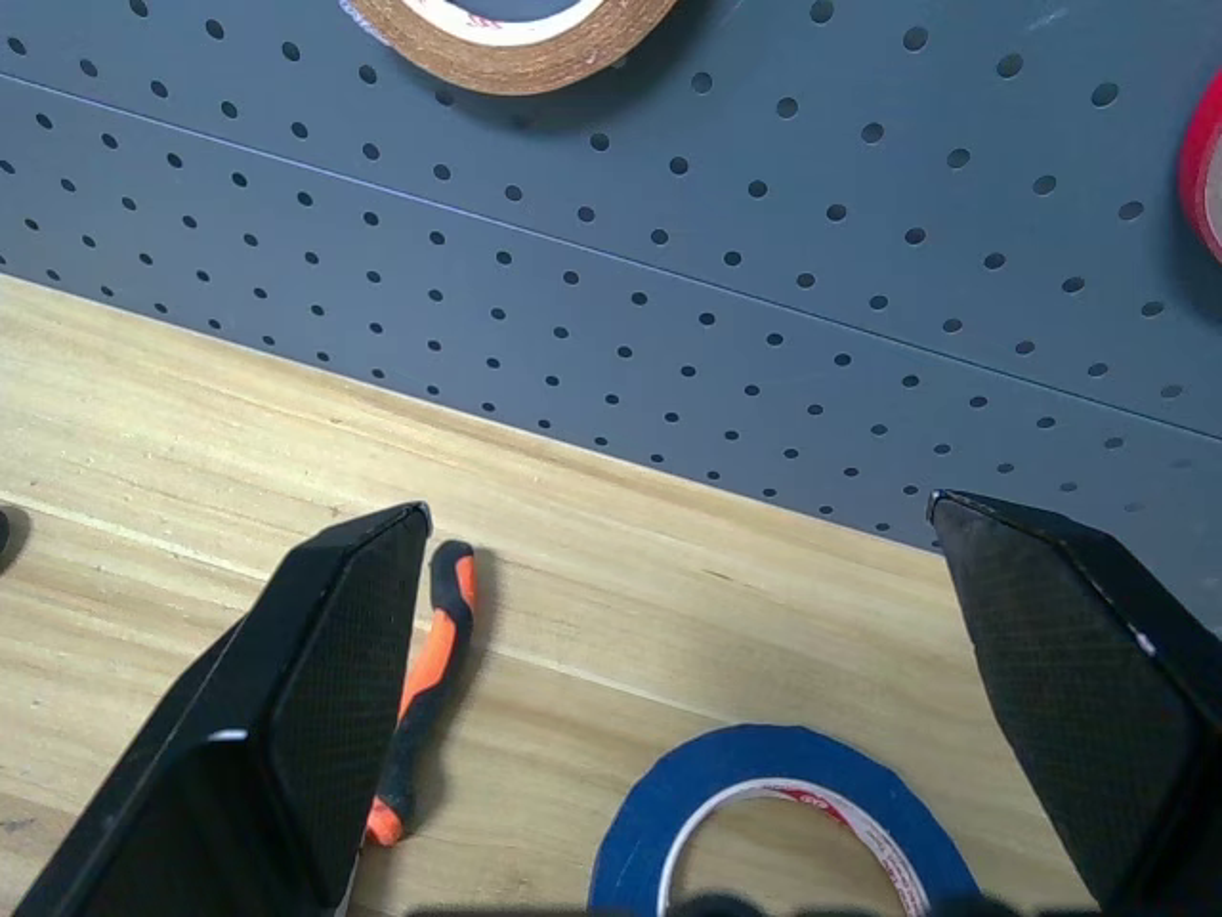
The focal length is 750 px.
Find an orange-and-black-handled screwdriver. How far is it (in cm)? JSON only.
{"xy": [430, 679], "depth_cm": 24.3}
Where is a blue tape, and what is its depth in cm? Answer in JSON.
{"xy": [736, 763], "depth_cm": 23.0}
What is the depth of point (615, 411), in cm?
32.8
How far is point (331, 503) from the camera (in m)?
0.290
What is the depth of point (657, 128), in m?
0.227
